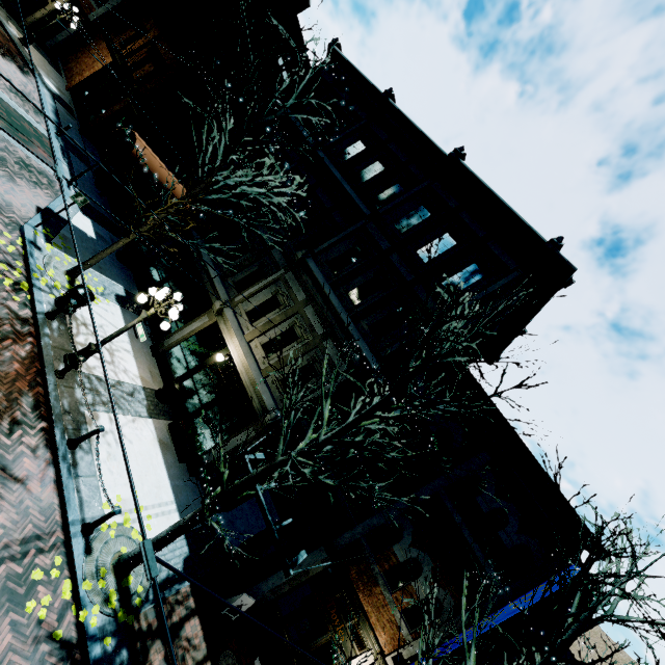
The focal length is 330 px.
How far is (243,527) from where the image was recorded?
1254 centimetres

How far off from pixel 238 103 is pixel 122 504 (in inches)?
437

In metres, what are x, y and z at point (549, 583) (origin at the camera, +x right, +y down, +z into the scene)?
(3.73, 4.32, 5.73)

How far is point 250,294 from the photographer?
43.4ft

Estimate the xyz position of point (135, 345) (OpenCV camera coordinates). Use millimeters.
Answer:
(-7513, 496, 12688)

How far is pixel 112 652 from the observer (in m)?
6.42

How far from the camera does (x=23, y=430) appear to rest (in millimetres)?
7332

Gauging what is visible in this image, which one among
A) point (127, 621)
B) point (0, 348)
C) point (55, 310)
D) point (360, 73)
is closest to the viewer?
point (127, 621)

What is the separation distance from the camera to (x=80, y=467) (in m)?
7.92

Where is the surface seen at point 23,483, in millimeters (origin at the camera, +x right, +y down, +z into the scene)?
(-6279, 3071, 6754)

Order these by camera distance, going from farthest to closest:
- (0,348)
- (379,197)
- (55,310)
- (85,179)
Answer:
(85,179) > (379,197) > (55,310) > (0,348)

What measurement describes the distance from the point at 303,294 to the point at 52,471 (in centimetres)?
871

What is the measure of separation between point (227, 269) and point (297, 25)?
1673 centimetres

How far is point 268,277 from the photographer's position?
1333 cm

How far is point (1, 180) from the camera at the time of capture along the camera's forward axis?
11.2 meters

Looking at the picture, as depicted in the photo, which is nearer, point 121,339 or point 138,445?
point 138,445

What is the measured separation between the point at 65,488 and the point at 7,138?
13868 millimetres

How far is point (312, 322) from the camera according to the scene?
484 inches

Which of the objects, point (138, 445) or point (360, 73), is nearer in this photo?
point (138, 445)

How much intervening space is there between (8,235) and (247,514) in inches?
492

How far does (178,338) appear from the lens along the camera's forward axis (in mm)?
13414

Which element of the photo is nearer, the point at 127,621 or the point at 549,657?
the point at 549,657

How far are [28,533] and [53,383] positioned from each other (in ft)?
11.6
